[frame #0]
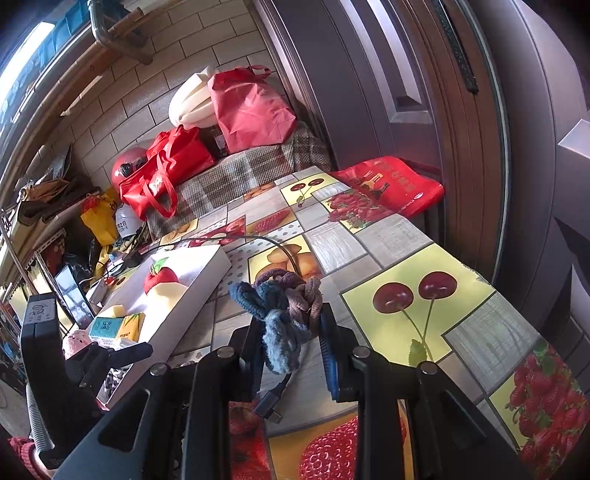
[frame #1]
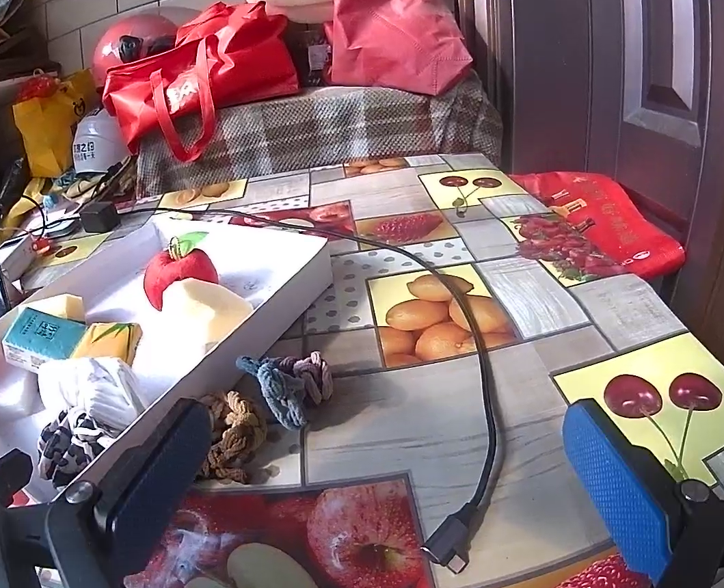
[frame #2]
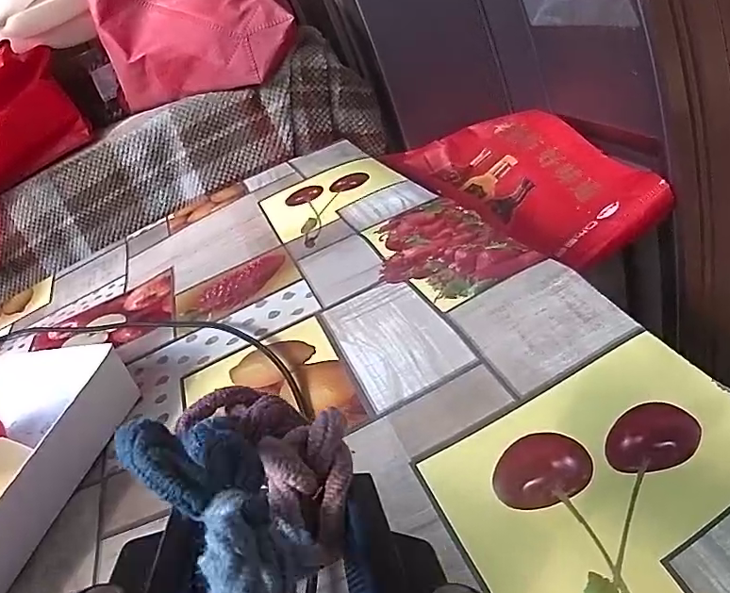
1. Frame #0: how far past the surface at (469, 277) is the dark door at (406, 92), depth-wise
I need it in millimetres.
About 265 mm.
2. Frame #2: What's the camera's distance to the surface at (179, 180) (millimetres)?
About 746 mm.
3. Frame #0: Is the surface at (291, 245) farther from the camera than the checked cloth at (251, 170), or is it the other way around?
The checked cloth at (251, 170).
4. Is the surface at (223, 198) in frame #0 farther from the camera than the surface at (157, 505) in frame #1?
Yes.
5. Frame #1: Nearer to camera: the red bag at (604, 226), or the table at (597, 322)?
The table.
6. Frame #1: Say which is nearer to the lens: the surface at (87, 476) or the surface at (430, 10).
The surface at (87, 476).
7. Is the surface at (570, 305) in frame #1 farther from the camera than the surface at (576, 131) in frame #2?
No.
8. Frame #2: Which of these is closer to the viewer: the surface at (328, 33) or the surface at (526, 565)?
The surface at (526, 565).
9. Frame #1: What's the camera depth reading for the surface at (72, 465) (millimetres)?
About 182 mm.
